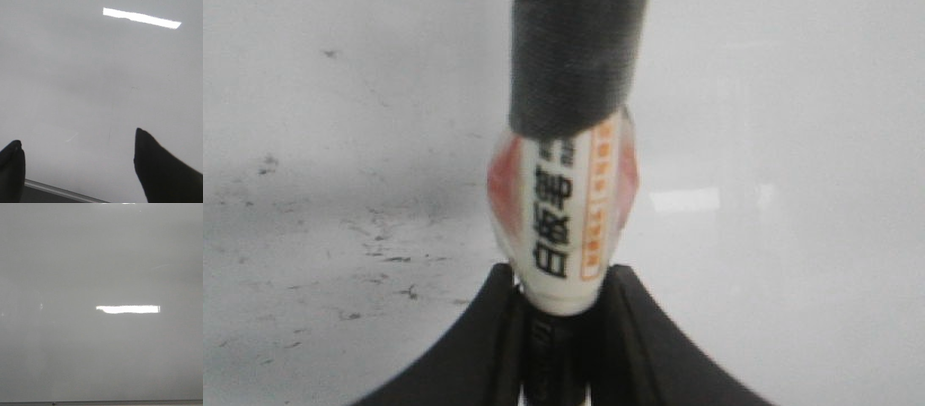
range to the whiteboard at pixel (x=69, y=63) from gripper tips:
24 centimetres
